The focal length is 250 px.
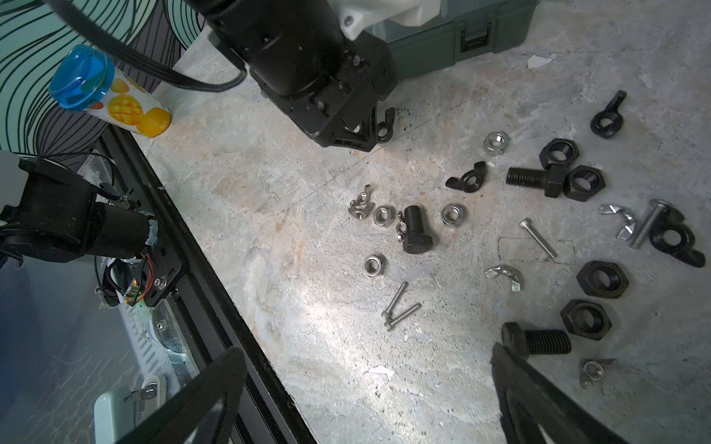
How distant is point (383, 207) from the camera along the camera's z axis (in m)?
0.26

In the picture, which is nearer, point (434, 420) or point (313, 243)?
point (434, 420)

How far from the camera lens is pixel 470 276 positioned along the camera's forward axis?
22.0 cm

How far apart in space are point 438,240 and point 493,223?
0.05 m

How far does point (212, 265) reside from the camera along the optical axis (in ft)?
1.06

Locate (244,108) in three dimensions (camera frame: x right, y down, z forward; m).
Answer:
(-0.182, -0.164, 0.391)

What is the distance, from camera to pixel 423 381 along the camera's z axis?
210 mm

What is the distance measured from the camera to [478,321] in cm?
20.9

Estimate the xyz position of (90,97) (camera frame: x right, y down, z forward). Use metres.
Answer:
(-0.384, -0.161, 0.353)

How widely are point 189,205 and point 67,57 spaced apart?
26.1cm

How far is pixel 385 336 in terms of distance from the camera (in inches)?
9.03

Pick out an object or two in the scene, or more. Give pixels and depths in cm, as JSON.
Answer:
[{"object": "black bolt", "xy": [539, 343], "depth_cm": 18.1}, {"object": "screws", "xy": [404, 314], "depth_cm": 22.5}, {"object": "box", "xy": [461, 34], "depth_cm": 24.4}]

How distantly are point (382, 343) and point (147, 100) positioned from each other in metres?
0.51

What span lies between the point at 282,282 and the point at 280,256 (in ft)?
0.10

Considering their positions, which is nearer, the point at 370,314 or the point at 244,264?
the point at 370,314

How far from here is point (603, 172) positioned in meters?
0.21

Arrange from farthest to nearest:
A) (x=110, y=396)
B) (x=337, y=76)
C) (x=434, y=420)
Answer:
(x=110, y=396) > (x=434, y=420) > (x=337, y=76)

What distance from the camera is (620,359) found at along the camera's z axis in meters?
0.17
